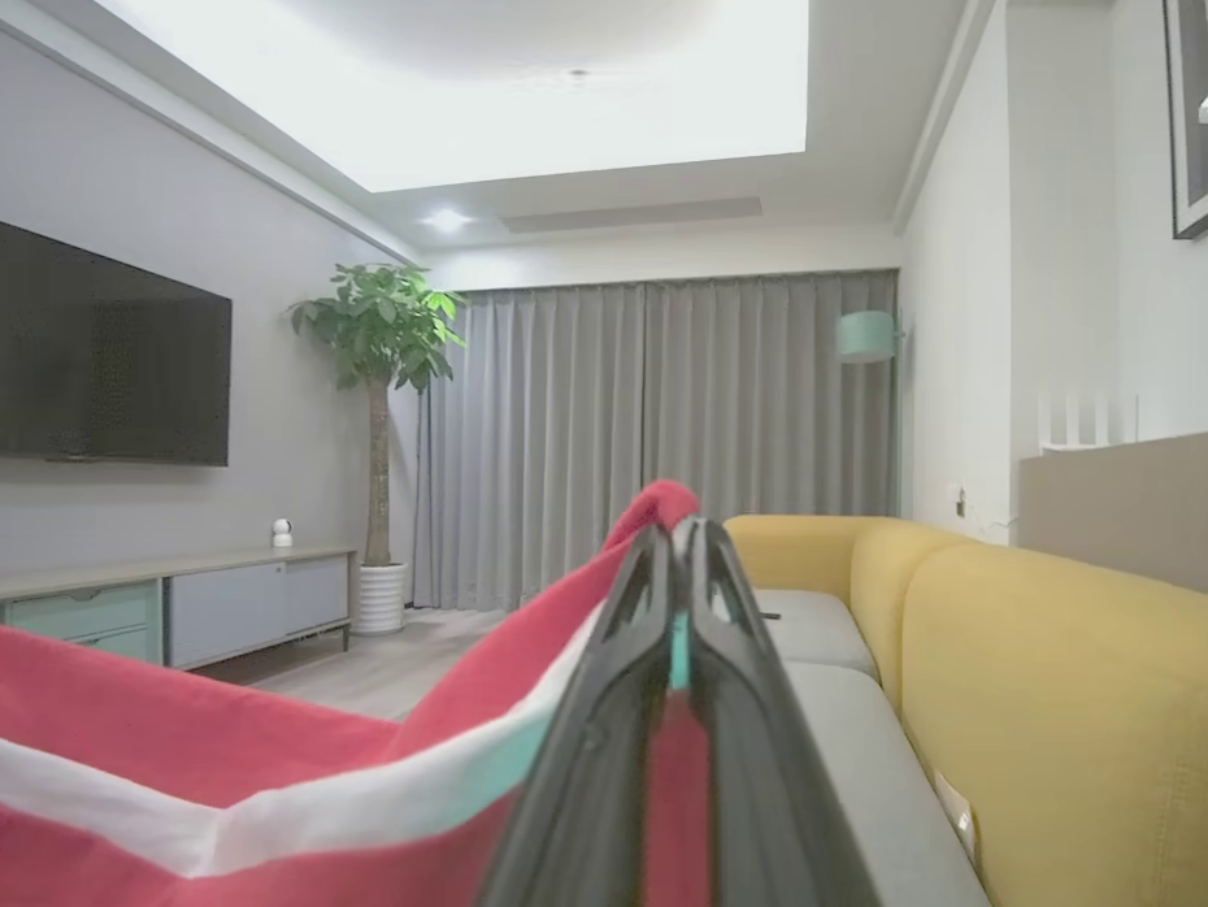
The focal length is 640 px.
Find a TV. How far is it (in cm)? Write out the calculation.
Location: (35, 347)
Opposite edges: (28, 458), (39, 236)
Apparent size = √((39 − 28)² + (458 − 236)²) = 222 px
Actual size ≈ 71.1 cm
Depth = focal length × actual size / apparent size = 640 × 71.1 / 222 = 205.0 cm
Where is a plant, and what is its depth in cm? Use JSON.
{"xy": [378, 347], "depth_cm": 339.4}
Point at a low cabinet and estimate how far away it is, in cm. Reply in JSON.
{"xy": [165, 607], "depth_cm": 213.6}
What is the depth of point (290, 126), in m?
2.82
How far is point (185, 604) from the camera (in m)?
2.19
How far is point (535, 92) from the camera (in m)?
2.60
